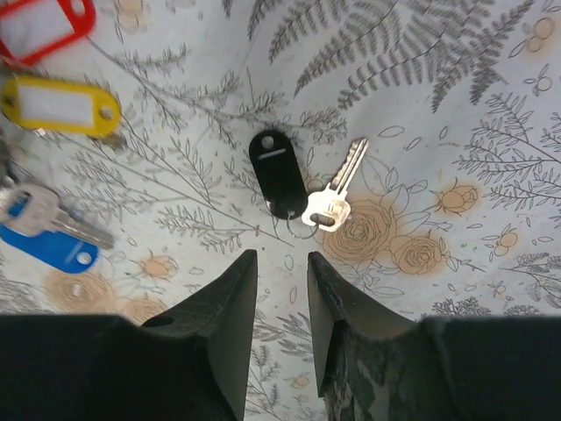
Drag the yellow key at (36, 103) horizontally toward the nearest side edge of the frame. Which of its sides is at the back, left or right? -> right
If the yellow key at (36, 103) were nudged slightly to the left from the camera's view, would the yellow key at (36, 103) and the black-tagged key at (272, 153) end up closer together or further apart? -> further apart
